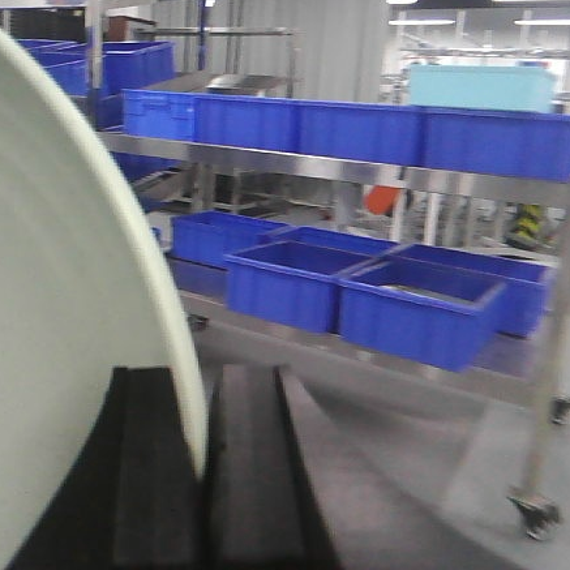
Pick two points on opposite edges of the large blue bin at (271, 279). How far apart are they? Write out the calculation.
Physical size ≈ 35.0 cm
Edges: (228, 271), (338, 293)
Apparent size = √((338 - 228)² + (293 - 271)²) = 112 px
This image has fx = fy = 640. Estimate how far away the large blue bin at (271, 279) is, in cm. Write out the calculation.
Depth = focal length × physical size / apparent size = 640 × 35.0 / 112 = 200.0 cm
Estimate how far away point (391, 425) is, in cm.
239.0
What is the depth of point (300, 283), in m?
1.911
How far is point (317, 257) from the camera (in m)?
2.294
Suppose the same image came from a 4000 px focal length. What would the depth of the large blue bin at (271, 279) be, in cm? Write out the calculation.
Depth = focal length × physical size / apparent size = 4000 × 35.0 / 112 = 1250.0 cm
